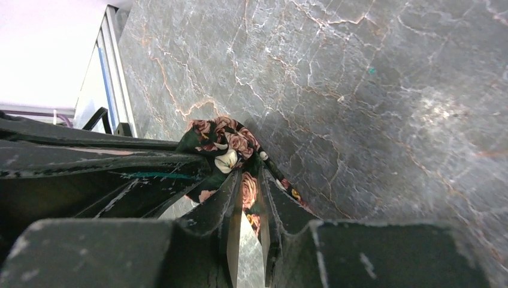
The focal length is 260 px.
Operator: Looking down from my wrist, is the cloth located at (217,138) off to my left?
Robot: Yes.
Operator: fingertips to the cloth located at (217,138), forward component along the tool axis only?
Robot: 0.3 inches.
